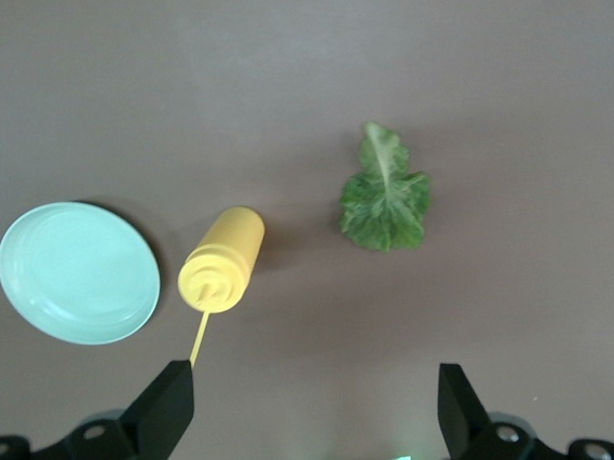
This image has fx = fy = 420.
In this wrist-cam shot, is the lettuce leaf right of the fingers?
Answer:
Yep
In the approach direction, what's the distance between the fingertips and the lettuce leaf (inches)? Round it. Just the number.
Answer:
15
